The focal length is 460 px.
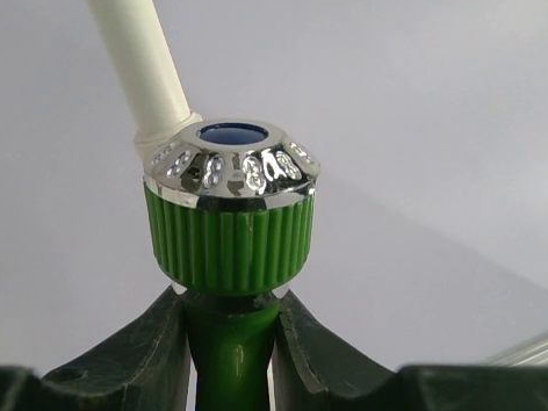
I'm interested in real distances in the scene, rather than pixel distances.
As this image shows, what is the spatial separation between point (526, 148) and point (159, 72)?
23.70 inches

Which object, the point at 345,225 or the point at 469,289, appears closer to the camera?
the point at 345,225

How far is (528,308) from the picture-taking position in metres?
0.696

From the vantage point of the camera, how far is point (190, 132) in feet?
0.317

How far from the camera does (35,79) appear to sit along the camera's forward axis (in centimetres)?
49.4

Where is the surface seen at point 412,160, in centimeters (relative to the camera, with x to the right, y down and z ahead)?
(18.0, -5.8, 61.5)

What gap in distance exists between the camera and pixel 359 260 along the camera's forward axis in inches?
24.29

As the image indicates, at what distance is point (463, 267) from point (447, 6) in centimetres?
34.5

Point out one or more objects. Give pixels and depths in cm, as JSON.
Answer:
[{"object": "shiny knob", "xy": [231, 217], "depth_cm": 8.7}]

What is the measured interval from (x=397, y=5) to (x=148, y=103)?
476 mm

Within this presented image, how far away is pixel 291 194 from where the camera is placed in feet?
0.300

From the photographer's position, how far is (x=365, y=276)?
2.043 feet

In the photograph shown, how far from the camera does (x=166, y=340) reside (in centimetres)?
9.0

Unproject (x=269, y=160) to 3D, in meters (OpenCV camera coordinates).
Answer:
(-0.001, -0.009, 0.090)

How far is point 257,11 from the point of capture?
0.544 metres

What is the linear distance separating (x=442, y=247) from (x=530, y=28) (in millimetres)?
305

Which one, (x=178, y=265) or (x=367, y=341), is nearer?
(x=178, y=265)

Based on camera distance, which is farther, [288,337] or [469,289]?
[469,289]
